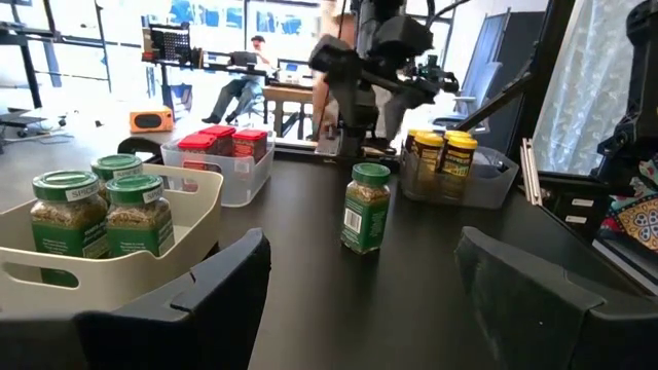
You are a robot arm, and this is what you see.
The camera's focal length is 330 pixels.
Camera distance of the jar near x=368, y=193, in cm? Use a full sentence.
In camera coordinates, the jar near x=368, y=193 has a depth of 40.0 centimetres.
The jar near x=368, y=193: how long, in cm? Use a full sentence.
At full length, the jar near x=368, y=193 measures close to 11.7 centimetres.
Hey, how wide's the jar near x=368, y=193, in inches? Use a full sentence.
The real-world width of the jar near x=368, y=193 is close to 2.1 inches.
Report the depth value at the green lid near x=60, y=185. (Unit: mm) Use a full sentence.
Seen from the camera, the green lid near x=60, y=185 lies at a depth of 282 millimetres.
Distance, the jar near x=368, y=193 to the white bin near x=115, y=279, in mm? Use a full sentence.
As the crow flies, the jar near x=368, y=193 to the white bin near x=115, y=279 is 265 millimetres.
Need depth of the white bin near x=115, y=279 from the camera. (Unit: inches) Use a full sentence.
In this image, the depth of the white bin near x=115, y=279 is roughly 10.3 inches.
